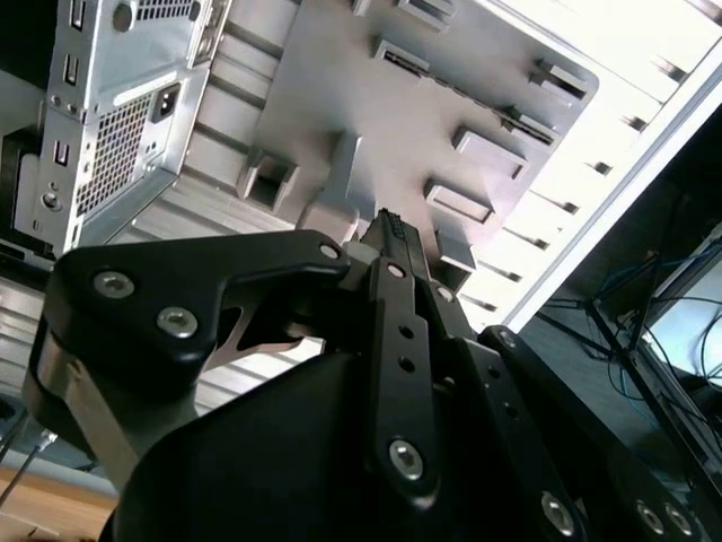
**camera to the point at (52, 489) longer than camera to the point at (640, 96)?**
Yes

**Roughly how far is the point at (197, 263) from the point at (293, 204) in the actual scene? Use centimeters. Tell me briefly.**
~29.6 cm

**What is the distance between the point at (52, 489) and the point at (640, 96), measured point to point? Use centimeters. Tell me briefly.**
About 106.6 cm.

